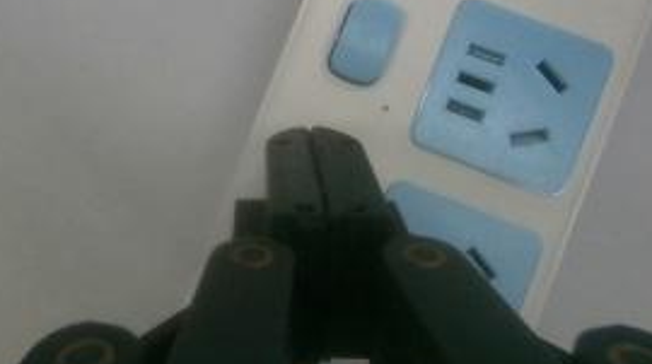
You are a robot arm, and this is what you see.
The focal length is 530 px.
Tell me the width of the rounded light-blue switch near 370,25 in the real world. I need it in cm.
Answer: 1.2 centimetres.
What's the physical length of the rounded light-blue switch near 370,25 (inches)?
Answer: 0.7 inches.
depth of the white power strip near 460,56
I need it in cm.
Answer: 11.3 centimetres.
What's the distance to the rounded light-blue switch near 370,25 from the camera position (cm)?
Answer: 11.3 centimetres.
